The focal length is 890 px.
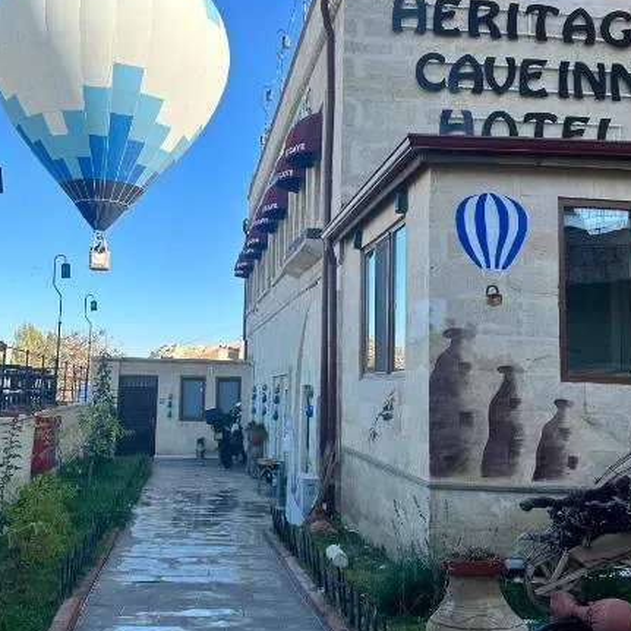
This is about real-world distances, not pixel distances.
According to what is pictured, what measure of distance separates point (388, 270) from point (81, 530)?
19.5ft

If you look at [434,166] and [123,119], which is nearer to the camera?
[434,166]

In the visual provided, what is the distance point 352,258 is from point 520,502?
5.71 m

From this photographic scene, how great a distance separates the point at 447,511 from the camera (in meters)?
8.85

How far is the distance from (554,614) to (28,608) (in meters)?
4.68

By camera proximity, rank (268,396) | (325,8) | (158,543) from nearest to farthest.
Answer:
1. (158,543)
2. (325,8)
3. (268,396)

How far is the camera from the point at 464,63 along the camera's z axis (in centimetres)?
1588

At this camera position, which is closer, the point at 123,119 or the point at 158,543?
the point at 158,543

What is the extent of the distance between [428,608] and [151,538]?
6.48 m

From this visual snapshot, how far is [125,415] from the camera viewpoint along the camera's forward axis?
31664 mm

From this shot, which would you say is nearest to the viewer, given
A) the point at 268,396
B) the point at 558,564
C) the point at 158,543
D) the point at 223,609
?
the point at 558,564

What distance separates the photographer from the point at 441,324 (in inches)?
357

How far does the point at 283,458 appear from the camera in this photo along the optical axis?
19.6 meters

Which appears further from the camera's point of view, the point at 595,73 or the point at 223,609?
the point at 595,73

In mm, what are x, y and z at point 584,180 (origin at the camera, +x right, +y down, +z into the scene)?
(2749, -1380, 9207)

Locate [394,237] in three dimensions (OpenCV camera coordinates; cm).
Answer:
(97, -96, 1098)

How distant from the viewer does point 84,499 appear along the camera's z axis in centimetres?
1672

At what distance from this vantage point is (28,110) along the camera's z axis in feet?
68.6

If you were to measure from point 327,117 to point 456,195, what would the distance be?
23.3ft

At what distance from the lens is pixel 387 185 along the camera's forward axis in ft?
34.6

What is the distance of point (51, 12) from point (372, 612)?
16.8 meters

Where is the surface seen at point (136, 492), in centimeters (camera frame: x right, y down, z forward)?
(-380, 377, 1892)

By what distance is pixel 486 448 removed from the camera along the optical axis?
29.3 feet
